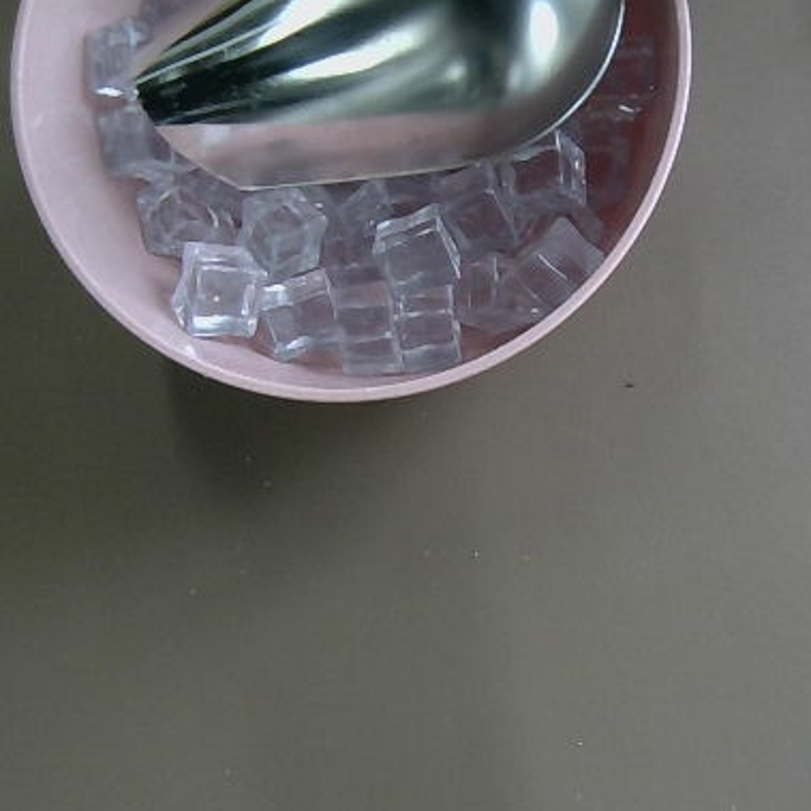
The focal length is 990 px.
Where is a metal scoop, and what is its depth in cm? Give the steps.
Pixel: (341, 63)
Endpoints: (140, 67), (604, 67)
Apparent size = 604 − 140 = 464 px
True size ≈ 13.9 cm
Depth = focal length × true size / apparent size = 990 × 13.9 / 464 = 29.7 cm
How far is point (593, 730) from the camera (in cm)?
35.9
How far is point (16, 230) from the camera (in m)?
0.386
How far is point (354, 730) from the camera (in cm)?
36.4
